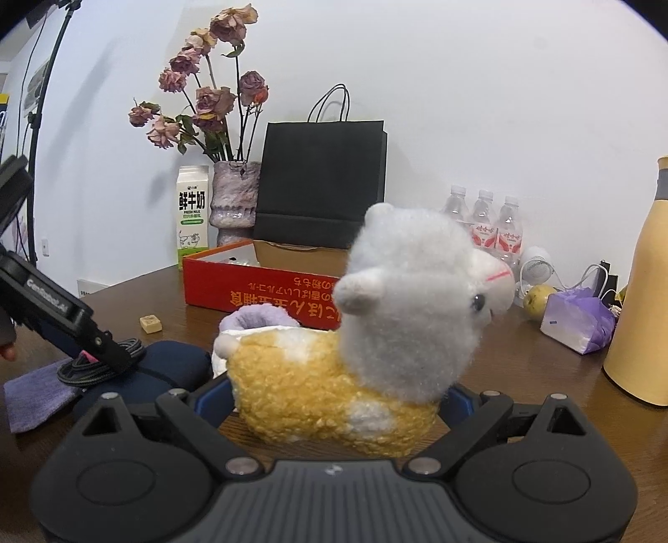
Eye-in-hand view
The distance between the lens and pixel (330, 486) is 5 cm.
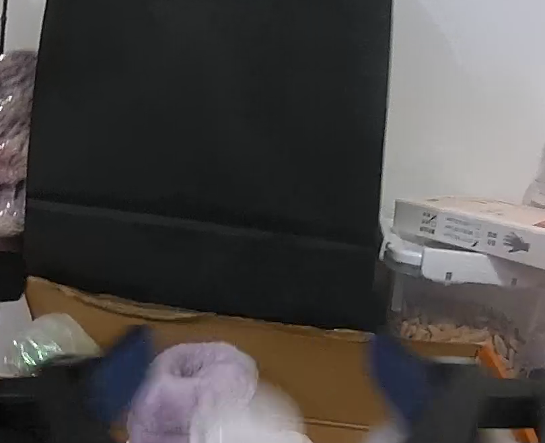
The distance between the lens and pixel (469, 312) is 30 cm.
